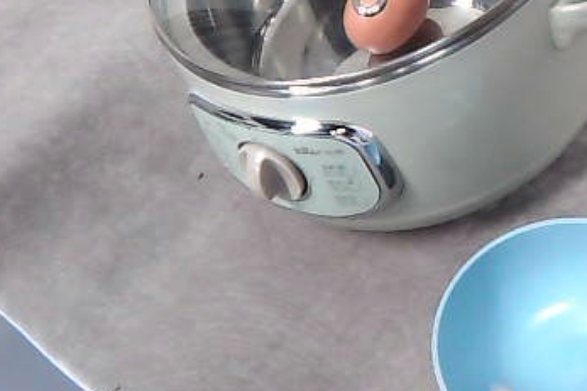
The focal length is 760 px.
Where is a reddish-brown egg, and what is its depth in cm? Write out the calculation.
Location: (383, 12)
Opposite edges: (345, 7), (428, 7)
Size in pixels = 428 − 345 = 83 px
Physical size ≈ 4.7 cm
Depth = focal length × physical size ÷ size in pixels = 760 × 4.7 ÷ 83 = 43.0 cm
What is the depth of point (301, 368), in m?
0.43
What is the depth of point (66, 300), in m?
0.51
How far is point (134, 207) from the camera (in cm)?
52.8
